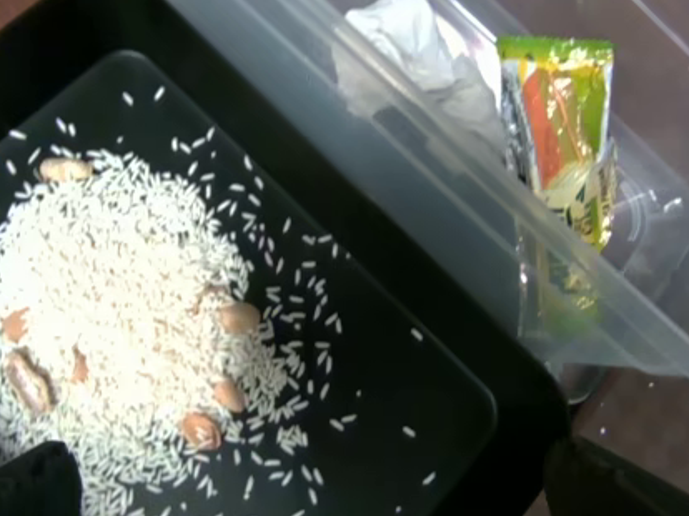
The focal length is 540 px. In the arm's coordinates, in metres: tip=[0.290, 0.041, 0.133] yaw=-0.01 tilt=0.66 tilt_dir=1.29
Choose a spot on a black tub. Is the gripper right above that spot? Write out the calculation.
Black tub: pixel (102, 17)
Where the gripper would land: (239, 412)
Offset right in the picture ~ -0.065 m
Offset up in the picture ~ 0.164 m
Picture right, in the arm's axes = (cos(yaw), sin(yaw)) = (cos(-0.01), sin(-0.01)) = (1.000, -0.010)
Picture up, in the arm's axes = (-sin(yaw), cos(yaw)) = (0.010, 1.000)
Move = offset right * picture right + offset up * picture up = -0.065 * (1.000, -0.010) + 0.164 * (0.010, 1.000) = (-0.063, 0.165) m
Goal = tip + move = (0.290, 0.041) + (-0.063, 0.165) = (0.227, 0.206) m
Length of the move = sqrt((-0.063)**2 + 0.165**2) = 0.177 m
Lined up (within 0.02 m)? 0.177 >= 0.02, so no
